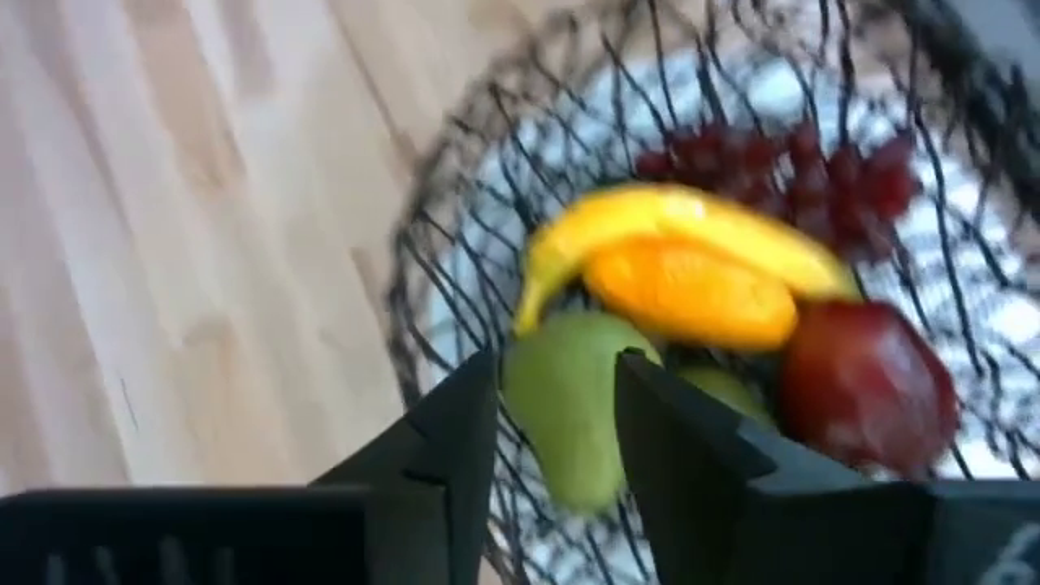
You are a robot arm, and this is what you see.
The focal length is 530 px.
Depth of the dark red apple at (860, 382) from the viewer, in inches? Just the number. 9.7
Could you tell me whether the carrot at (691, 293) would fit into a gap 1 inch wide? no
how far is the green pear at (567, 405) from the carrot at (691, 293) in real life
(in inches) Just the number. 3.5
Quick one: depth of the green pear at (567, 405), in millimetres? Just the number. 237
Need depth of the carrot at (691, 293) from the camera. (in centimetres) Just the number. 26.7
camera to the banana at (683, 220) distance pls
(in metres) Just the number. 0.278
